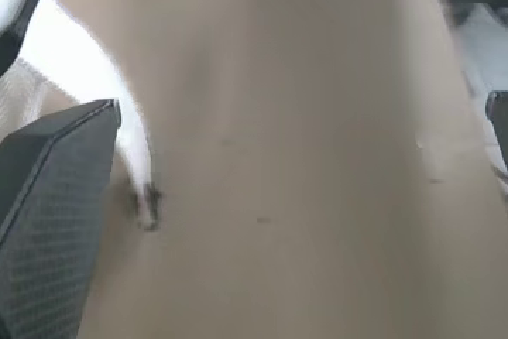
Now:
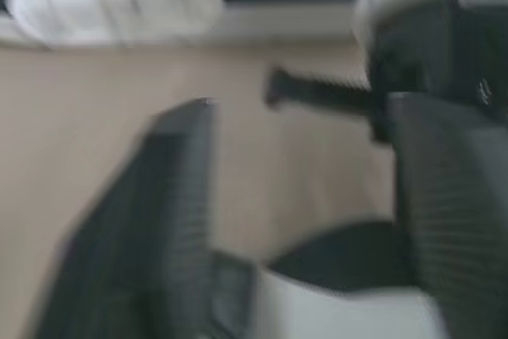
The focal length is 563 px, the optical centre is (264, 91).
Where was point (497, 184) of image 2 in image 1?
on the gripper
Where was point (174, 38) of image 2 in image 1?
out of view
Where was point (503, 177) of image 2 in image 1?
on the gripper
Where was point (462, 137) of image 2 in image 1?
on the gripper
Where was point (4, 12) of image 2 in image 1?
out of view
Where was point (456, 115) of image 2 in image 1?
on the gripper
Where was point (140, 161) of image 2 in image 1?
on the gripper
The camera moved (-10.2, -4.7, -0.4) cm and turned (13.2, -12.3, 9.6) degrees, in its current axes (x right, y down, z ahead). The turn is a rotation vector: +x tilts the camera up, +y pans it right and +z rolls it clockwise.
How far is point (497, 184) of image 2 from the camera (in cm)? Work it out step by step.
Match in image 1: it moves with the camera, so can't triangulate
Estimated depth ≈ 6.7 cm
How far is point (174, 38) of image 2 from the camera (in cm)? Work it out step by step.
Match in image 1: out of view, so can't triangulate
Estimated depth ≈ 29.2 cm
